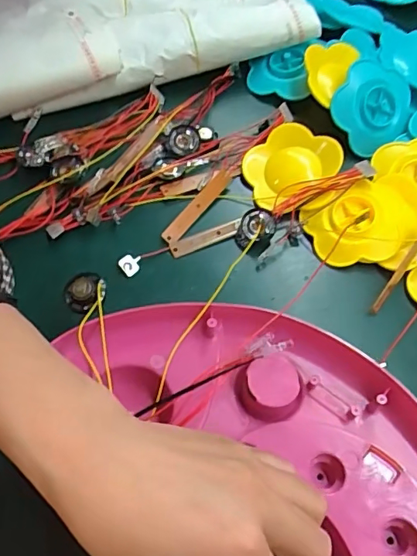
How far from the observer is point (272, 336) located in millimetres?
312

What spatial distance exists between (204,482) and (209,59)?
38.2 centimetres

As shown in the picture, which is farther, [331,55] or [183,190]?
[331,55]

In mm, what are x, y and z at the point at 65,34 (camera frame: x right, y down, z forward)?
(-117, -199, 425)

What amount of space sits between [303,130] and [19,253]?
24.6 centimetres

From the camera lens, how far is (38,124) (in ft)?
1.494

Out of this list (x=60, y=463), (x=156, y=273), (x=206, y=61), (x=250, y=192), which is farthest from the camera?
(x=206, y=61)

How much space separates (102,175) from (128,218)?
0.136 ft

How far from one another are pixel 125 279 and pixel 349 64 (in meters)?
0.281

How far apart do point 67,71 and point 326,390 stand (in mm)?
330

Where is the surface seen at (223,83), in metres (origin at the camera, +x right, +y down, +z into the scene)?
(0.014, -0.182, 0.480)

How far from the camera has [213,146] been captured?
438mm

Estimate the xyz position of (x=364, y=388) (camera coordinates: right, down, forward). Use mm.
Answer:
(95, 68, 304)

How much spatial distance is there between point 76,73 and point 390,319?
1.059ft

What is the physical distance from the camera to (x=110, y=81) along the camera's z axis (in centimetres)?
44.4

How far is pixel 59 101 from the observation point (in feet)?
1.470

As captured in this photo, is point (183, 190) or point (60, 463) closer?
point (60, 463)

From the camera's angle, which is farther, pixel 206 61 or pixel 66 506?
pixel 206 61

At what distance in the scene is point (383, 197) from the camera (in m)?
0.402

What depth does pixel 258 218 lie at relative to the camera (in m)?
0.396

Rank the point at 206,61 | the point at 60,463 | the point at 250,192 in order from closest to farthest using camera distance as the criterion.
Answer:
the point at 60,463
the point at 250,192
the point at 206,61

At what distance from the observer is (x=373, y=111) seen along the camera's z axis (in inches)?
17.28

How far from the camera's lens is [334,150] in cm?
41.3
